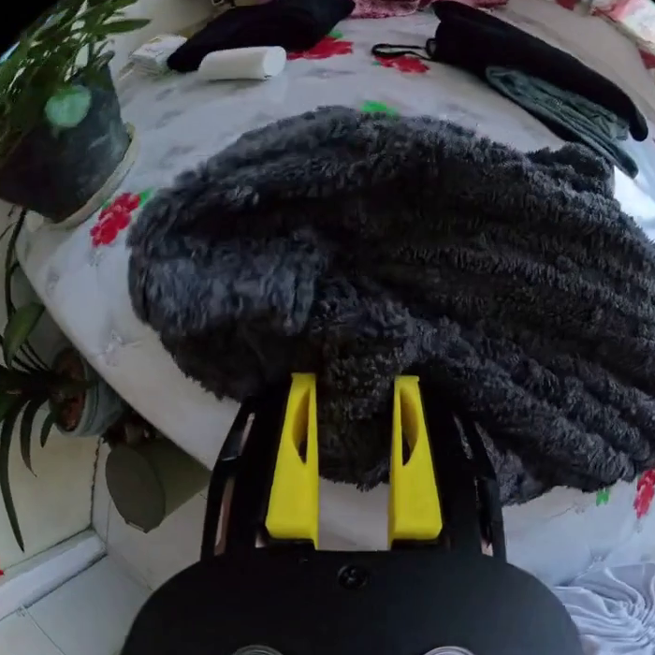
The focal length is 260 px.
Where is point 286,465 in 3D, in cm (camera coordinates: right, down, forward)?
(-1.3, 4.1, 7.3)

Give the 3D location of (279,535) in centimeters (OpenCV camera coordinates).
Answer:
(-1.4, 5.3, 5.4)

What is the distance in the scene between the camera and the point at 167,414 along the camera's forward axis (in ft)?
0.615

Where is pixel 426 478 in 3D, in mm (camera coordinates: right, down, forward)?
(28, 44, 64)

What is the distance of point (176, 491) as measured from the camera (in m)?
0.621

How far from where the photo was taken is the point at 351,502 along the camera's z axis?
0.522ft

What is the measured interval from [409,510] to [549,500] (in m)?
0.197

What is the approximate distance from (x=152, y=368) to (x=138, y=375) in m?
0.019

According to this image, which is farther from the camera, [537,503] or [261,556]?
[537,503]

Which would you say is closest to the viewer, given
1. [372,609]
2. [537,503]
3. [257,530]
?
[372,609]

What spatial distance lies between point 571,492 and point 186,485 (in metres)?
0.929

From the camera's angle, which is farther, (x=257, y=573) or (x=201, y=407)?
(x=201, y=407)

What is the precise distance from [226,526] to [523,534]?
0.237 meters

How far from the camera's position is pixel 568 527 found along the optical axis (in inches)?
4.83

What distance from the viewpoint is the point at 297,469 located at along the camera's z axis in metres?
0.071

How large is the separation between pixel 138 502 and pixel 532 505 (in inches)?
37.53

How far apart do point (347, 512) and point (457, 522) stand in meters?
0.138

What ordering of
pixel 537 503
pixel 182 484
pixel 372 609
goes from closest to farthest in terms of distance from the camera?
pixel 372 609 < pixel 537 503 < pixel 182 484

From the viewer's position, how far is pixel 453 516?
0.172 feet

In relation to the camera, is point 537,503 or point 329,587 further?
point 537,503

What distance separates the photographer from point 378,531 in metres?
0.152

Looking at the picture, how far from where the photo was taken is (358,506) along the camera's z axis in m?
0.158

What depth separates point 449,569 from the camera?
1.40 inches
